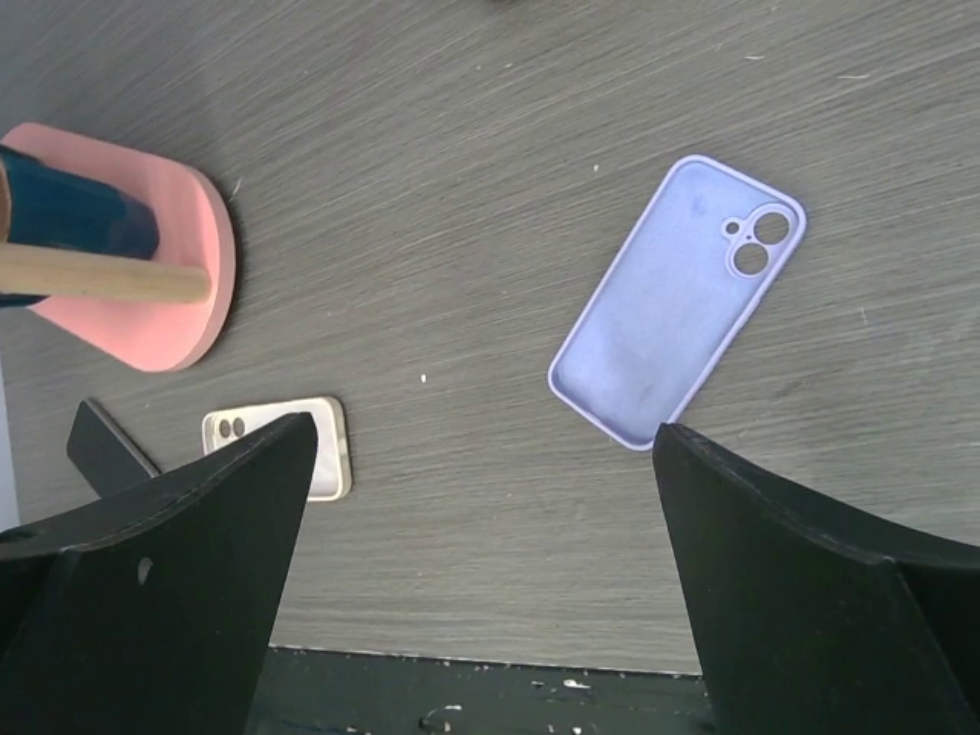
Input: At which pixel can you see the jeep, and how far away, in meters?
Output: I can't spot any jeep.
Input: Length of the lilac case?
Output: About 0.153 m, I think.
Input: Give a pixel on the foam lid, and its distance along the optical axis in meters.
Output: I can't find the foam lid in this picture.
